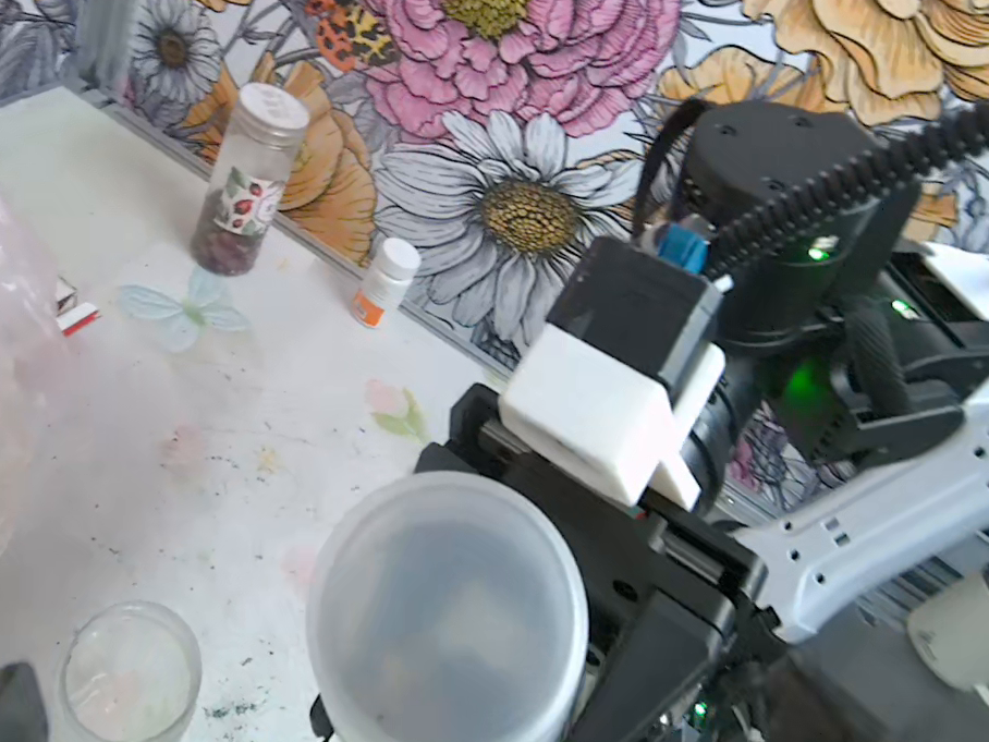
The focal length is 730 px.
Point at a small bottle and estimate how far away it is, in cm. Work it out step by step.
Position in the image: (267, 124)
Endpoints: (218, 274), (280, 88)
Span in pixels = sqrt((280 - 218)^2 + (274 - 88)^2) = 196 px
Real span ≈ 17.6 cm
Depth = focal length * real span / span in pixels = 730 * 17.6 / 196 = 65.6 cm
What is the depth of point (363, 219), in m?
0.865
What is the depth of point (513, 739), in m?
0.127
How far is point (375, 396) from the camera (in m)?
0.686
